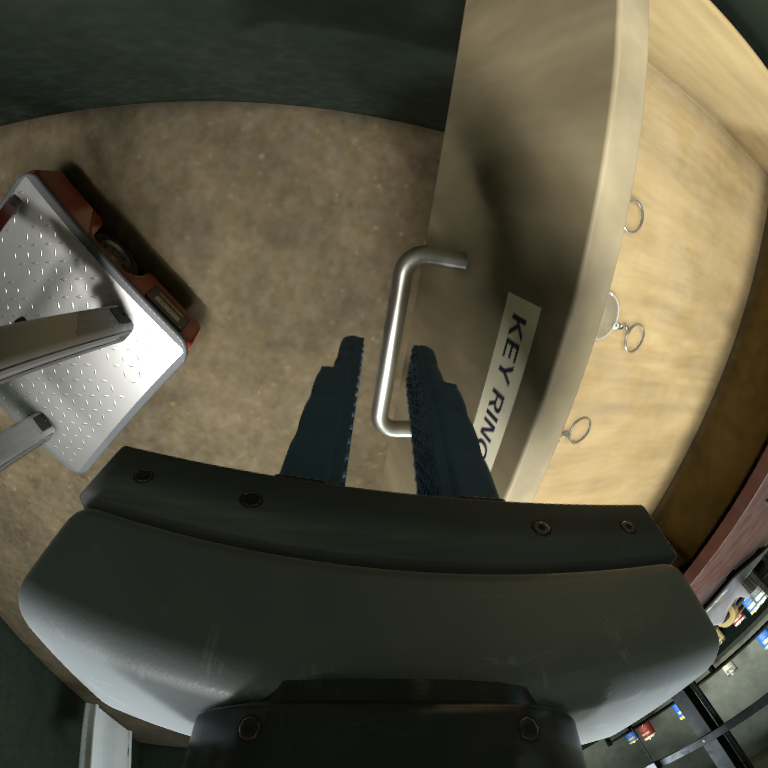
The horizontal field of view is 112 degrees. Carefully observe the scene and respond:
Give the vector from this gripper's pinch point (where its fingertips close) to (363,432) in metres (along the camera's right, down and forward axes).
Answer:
(-0.064, 0.162, 1.001)

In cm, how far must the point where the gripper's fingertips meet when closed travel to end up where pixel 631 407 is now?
31.8

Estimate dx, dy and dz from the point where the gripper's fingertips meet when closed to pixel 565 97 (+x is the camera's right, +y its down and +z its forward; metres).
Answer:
(0.073, -0.105, -0.090)

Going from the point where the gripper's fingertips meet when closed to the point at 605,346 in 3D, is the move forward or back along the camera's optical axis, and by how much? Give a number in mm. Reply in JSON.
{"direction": "forward", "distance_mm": 114}

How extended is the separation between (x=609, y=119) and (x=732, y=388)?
1.657 ft

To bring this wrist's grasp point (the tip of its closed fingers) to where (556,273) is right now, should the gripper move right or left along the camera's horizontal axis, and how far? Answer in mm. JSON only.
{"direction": "right", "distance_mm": 65}

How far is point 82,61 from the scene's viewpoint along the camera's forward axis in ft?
1.100

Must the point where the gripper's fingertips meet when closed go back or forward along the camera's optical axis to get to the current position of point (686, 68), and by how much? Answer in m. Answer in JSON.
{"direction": "back", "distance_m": 0.027}

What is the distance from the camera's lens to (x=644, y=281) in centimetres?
30.2

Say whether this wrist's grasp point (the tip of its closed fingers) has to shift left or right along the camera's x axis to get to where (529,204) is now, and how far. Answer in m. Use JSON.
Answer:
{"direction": "right", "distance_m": 0.062}

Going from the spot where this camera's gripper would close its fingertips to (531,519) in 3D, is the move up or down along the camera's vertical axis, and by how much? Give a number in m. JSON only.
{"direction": "down", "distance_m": 0.040}

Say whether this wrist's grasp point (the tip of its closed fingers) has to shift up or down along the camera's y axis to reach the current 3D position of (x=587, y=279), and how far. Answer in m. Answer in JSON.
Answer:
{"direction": "up", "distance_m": 0.026}

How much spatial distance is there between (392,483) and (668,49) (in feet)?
1.431

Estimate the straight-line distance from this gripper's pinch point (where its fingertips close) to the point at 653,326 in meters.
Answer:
0.300

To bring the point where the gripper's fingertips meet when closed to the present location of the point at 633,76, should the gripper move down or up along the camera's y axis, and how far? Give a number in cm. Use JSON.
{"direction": "up", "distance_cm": 10.1}

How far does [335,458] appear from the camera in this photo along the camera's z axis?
0.345ft

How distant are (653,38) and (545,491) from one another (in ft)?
1.456

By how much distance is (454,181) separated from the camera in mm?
219

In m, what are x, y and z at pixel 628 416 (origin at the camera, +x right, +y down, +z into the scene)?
(0.271, 0.036, 0.377)

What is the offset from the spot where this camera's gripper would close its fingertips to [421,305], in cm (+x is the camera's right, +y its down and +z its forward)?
(2.5, -4.3, 6.3)
